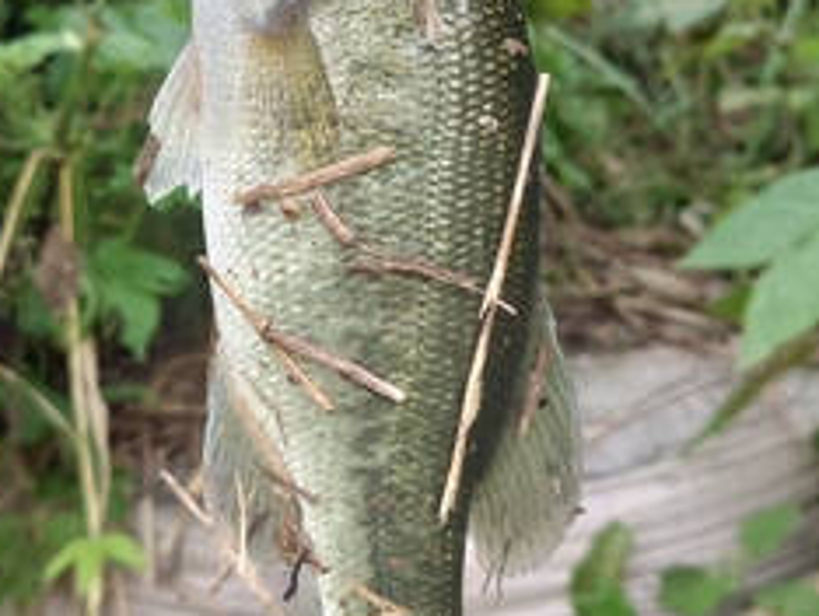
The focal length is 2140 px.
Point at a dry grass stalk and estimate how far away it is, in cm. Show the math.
Pixel: (495, 295)
Edge pixels: (442, 519), (544, 75)
Size in the image = √((544 − 442)² + (519 − 75)²) = 456 px
Physical size ≈ 8.5 cm
Depth = focal length × physical size / size in the image = 2140 × 8.5 / 456 = 39.9 cm
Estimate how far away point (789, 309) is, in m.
0.459
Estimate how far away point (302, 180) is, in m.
0.398
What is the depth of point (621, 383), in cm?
61.5
